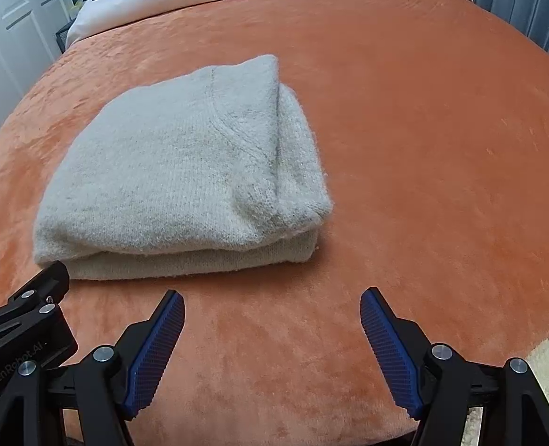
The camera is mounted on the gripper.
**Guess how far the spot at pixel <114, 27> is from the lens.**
roughly 72.2 centimetres

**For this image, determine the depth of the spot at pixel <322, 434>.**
roughly 15.7 centimetres

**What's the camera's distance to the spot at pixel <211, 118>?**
roughly 24.6 centimetres

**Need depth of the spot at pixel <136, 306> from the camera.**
roughly 21.2 centimetres

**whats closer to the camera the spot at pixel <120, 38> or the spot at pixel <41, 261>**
the spot at pixel <41, 261>

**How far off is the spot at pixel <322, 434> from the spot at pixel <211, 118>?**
roughly 26.7 centimetres

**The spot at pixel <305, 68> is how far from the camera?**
roughly 40.2 centimetres

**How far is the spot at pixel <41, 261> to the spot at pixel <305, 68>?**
roughly 42.4 centimetres

